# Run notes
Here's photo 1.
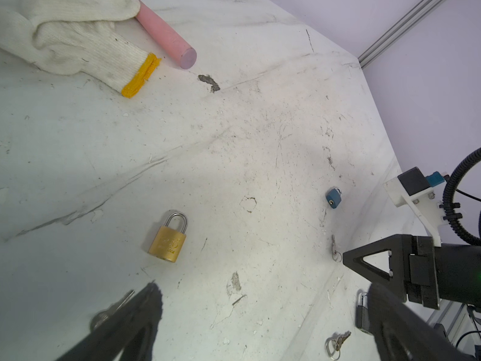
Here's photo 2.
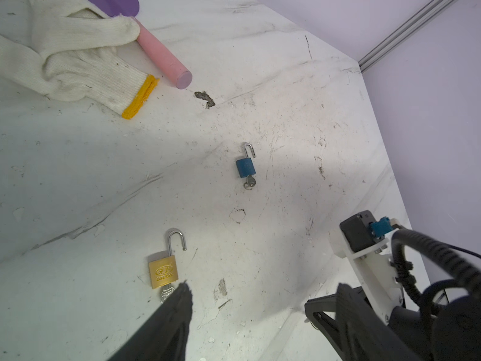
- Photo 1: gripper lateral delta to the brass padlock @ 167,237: 9 cm left.
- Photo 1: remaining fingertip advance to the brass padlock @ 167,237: 9 cm.
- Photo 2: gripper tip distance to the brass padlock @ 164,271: 16 cm.
